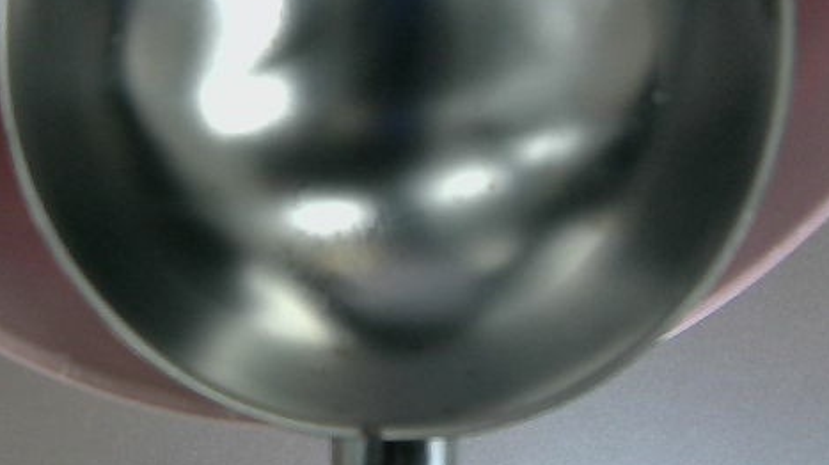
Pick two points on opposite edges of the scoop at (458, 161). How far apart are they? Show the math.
Real span ~ 12.8 cm
Opposite edges: (16, 161), (767, 161)
Span in the image = 767 - 16 = 751 px
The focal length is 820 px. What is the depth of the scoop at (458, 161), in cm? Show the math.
Depth = focal length * real span / span in the image = 820 * 12.8 / 751 = 14.0 cm
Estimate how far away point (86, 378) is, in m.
0.129
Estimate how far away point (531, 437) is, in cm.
27.2
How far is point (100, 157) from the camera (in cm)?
14.3
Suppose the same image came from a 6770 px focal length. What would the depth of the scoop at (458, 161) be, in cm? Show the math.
Depth = focal length * real span / span in the image = 6770 * 12.8 / 751 = 115.4 cm
